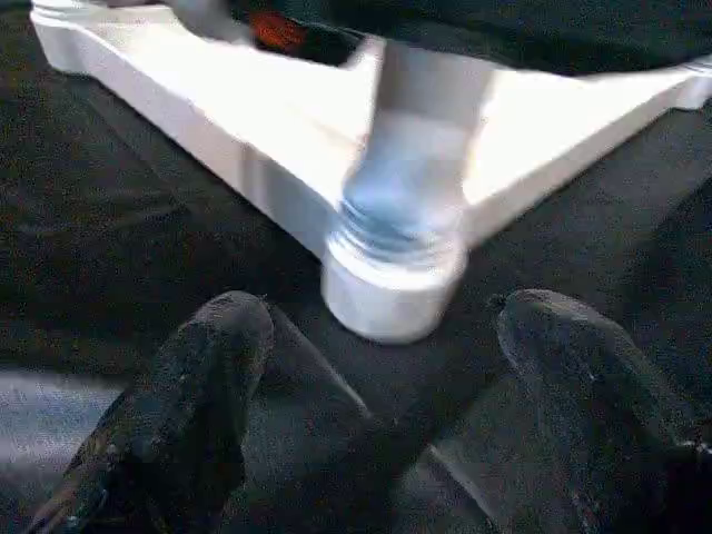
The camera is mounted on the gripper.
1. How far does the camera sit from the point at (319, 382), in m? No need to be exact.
Approximately 0.19 meters.
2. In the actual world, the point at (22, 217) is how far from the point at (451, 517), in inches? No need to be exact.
Approximately 11 inches.
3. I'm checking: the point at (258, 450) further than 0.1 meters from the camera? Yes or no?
Yes.
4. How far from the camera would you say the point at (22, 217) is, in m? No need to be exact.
Approximately 0.24 meters.
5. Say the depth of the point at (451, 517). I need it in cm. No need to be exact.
Approximately 16 centimeters.
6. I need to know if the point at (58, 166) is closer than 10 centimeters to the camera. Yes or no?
No.
